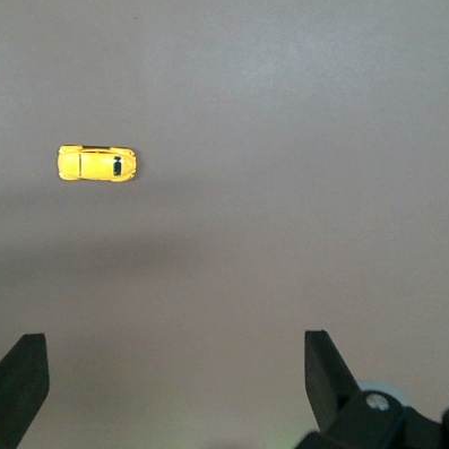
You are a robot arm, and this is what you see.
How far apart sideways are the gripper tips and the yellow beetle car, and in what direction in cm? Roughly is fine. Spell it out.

Thirteen centimetres left.

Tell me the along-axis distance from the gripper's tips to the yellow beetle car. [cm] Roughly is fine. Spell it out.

Forty-one centimetres.

